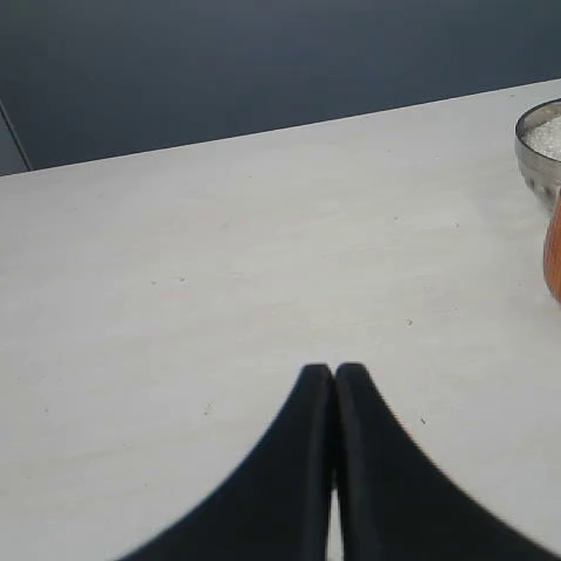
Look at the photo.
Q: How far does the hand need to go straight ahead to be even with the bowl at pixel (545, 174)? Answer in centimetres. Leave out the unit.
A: 30.5
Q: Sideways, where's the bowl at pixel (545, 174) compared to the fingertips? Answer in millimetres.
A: right 154
